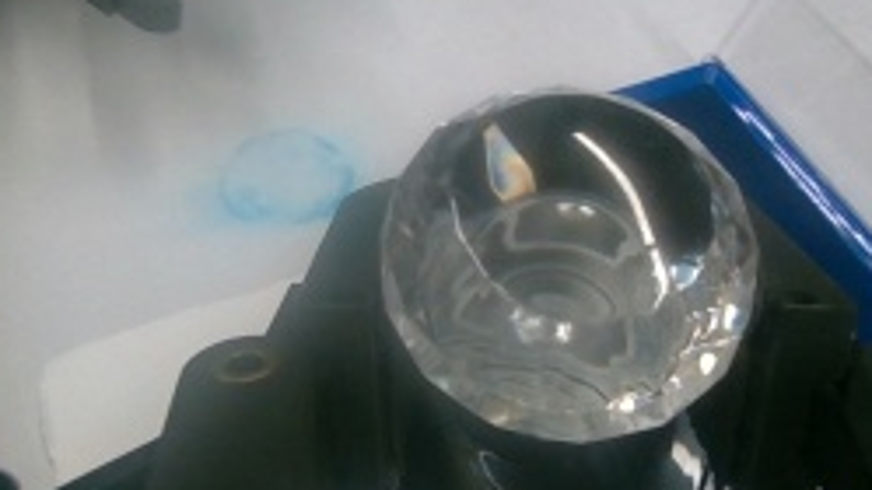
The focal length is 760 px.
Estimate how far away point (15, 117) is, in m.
0.291
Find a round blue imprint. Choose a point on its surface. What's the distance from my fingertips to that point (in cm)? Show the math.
Where the fingertips would meet: at (538, 278), depth ≈ 11.2 cm
Round blue imprint: at (292, 173), depth ≈ 27.9 cm
Ahead = object depth - fingertip depth = 27.9 - 11.2 = 16.7 cm
Right of the fingertips ≈ -7.7 cm
Down from the fingertips ≈ -2.6 cm
Total distance = √(ahead² + right² + down²) = √(16.7² + (-7.7)² + (-2.6)²) = 18.6 cm
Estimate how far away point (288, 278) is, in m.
0.253
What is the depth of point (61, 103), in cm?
29.7
